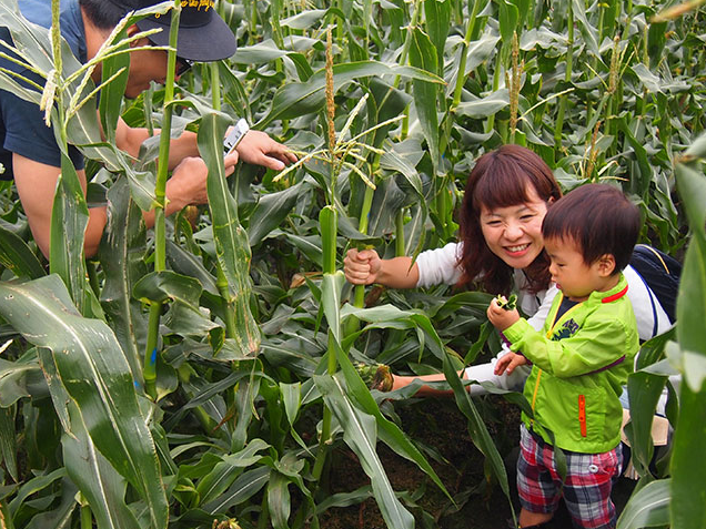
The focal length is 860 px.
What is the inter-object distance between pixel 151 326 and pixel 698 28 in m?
4.63

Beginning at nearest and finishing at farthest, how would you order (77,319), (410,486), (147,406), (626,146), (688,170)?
1. (688,170)
2. (77,319)
3. (147,406)
4. (410,486)
5. (626,146)

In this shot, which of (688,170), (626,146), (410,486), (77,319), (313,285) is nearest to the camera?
(688,170)

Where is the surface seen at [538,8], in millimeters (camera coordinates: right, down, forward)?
(945, -1304, 4373)

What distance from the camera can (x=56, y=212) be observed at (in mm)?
1670

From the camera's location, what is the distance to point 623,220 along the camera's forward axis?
7.19 feet

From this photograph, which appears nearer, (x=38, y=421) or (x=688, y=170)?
(x=688, y=170)

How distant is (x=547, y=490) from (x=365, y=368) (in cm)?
70

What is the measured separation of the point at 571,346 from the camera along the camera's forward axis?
2.28 meters

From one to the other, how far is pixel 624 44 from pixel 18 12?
294cm

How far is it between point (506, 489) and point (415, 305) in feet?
2.59

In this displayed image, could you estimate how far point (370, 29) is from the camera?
11.7ft

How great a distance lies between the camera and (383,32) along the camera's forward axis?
437 cm

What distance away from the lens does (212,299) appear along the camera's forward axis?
2169mm

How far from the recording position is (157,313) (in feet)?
6.79

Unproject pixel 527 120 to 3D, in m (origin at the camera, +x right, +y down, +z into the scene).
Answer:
(0.71, -0.59, 3.50)

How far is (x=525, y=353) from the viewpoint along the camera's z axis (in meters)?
2.30

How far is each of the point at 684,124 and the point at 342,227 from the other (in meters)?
3.34

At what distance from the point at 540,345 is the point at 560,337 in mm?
129

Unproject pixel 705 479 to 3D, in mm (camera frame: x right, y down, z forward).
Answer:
(416, 254, 1030)

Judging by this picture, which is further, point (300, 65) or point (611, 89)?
point (611, 89)

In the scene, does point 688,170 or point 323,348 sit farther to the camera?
point 323,348

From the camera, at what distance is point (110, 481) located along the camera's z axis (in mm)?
1696
